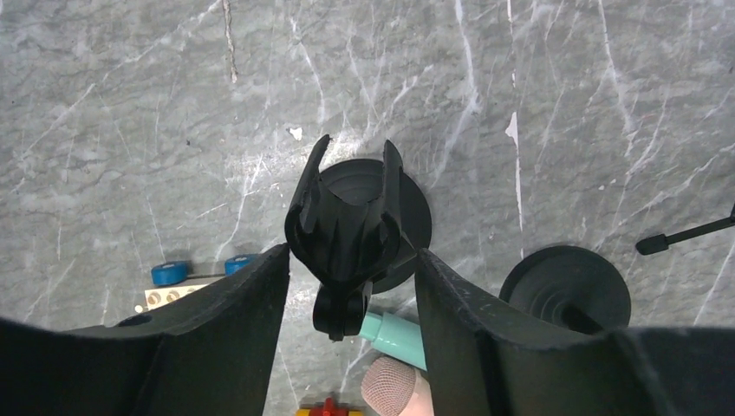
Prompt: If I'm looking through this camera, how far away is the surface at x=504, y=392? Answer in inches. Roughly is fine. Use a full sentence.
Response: From the viewpoint of this photo, the surface at x=504, y=392 is 2 in away.

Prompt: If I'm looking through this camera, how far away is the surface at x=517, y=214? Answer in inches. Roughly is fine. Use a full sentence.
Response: From the viewpoint of this photo, the surface at x=517, y=214 is 12 in away.

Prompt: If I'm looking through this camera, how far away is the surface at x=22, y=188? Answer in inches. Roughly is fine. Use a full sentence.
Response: From the viewpoint of this photo, the surface at x=22, y=188 is 13 in away.

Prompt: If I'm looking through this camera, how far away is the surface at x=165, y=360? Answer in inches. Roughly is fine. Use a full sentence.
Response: From the viewpoint of this photo, the surface at x=165, y=360 is 2 in away.

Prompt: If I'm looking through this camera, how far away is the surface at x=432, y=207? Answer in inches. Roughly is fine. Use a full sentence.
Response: From the viewpoint of this photo, the surface at x=432, y=207 is 13 in away.

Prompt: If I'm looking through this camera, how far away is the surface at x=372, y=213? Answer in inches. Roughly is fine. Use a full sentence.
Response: From the viewpoint of this photo, the surface at x=372, y=213 is 6 in away.

